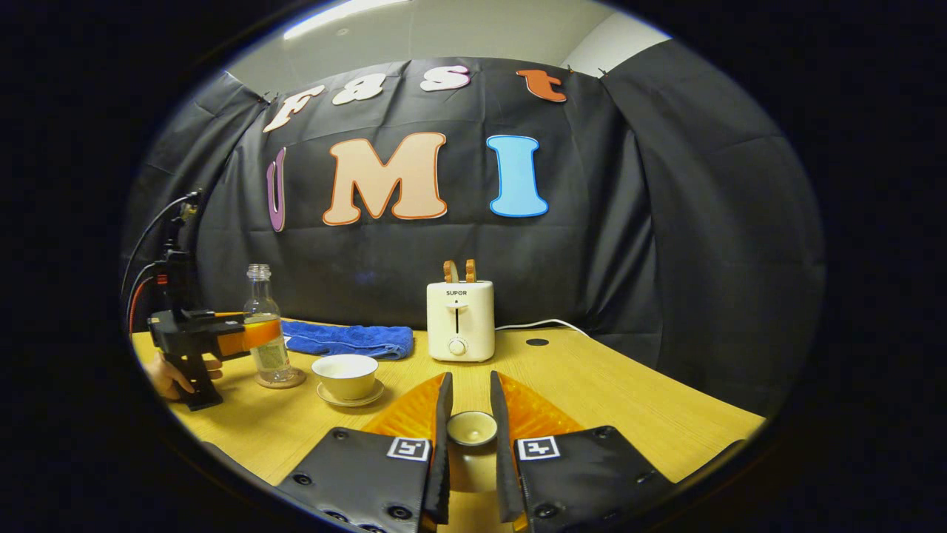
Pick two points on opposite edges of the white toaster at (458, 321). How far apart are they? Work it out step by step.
Actual span ≈ 12.8 cm
Opposite edges: (427, 321), (493, 321)
Apparent span = 493 - 427 = 66 px
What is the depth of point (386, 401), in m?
0.27
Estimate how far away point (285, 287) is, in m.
0.63
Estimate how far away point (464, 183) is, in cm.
63.8
